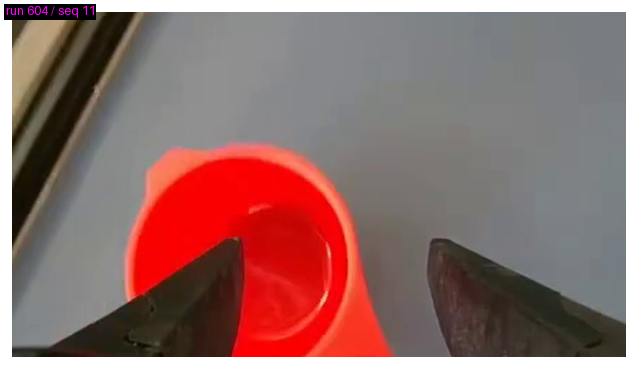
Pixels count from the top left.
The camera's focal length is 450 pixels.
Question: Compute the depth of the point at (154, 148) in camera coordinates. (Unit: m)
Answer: 0.207

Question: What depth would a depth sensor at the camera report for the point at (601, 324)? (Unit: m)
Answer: 0.067

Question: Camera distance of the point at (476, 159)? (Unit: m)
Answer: 0.185

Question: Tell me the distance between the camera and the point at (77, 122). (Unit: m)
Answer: 0.215

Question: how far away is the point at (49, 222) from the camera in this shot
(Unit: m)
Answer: 0.205

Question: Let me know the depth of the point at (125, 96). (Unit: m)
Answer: 0.216

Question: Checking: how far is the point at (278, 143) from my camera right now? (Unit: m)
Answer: 0.199

